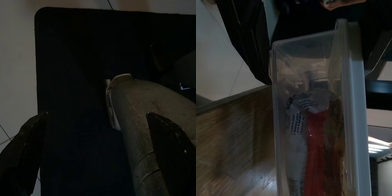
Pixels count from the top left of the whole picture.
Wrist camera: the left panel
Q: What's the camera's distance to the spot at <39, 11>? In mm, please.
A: 565 mm.
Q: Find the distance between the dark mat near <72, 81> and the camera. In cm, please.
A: Its depth is about 59.3 cm.
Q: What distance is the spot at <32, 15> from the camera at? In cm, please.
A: Maybe 57.7 cm.
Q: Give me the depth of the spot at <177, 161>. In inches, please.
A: The depth is 3.0 in.
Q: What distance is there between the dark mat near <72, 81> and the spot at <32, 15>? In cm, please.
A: Somewhere around 28.4 cm.
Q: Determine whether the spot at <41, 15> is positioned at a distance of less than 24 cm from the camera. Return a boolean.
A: false
